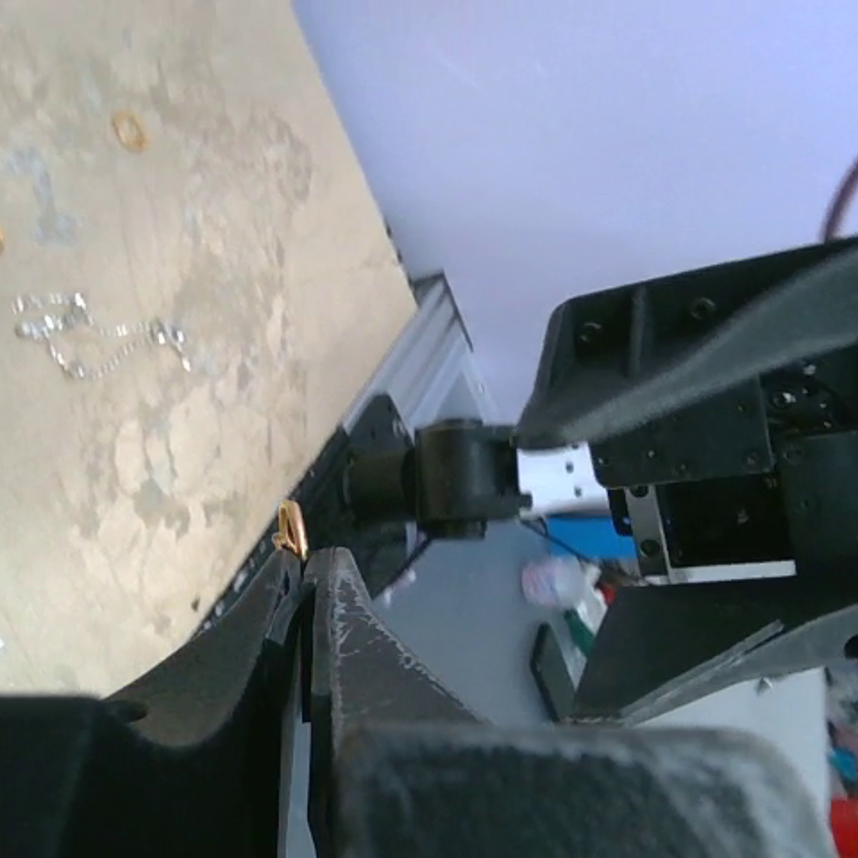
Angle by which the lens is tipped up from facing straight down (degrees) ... 62
